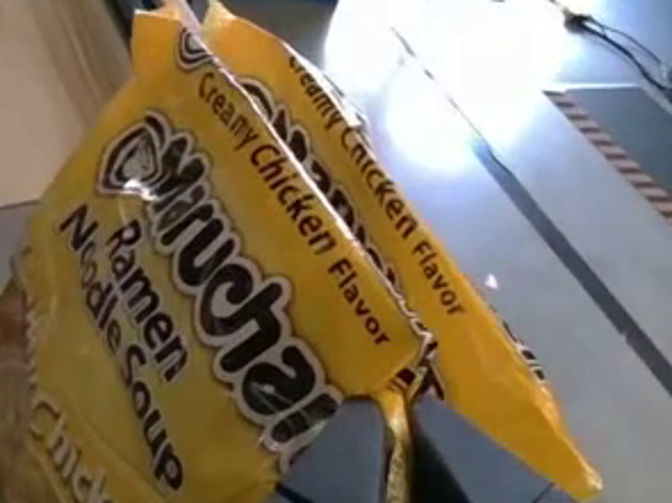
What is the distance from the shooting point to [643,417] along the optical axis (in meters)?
1.499

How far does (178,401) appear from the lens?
0.427 ft

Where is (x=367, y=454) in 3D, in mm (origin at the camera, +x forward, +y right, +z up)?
(81, 4, -23)

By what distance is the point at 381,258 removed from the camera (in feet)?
0.445

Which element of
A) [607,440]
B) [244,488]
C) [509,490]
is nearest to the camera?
[509,490]

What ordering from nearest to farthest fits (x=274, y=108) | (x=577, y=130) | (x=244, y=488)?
(x=244, y=488)
(x=274, y=108)
(x=577, y=130)

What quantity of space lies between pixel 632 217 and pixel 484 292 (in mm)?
646

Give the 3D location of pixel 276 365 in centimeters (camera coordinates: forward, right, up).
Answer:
(12.4, -1.0, -1.9)

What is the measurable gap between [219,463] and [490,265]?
1624mm

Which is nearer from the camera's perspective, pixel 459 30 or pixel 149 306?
pixel 149 306

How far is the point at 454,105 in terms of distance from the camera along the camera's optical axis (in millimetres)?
2179

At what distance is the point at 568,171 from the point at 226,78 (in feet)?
6.806

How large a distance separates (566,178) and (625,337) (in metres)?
0.569

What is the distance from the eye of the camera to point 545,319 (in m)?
1.622

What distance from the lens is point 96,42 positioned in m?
0.354

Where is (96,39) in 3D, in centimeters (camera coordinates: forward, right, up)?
(35.6, -11.3, 10.0)

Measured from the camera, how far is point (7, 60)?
325 millimetres

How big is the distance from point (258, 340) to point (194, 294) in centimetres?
1.7

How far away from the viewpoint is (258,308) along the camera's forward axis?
12.8 cm

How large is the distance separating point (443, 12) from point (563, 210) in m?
0.991

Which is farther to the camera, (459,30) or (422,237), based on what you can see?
(459,30)

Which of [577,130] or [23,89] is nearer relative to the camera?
[23,89]

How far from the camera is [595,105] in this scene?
2446 mm
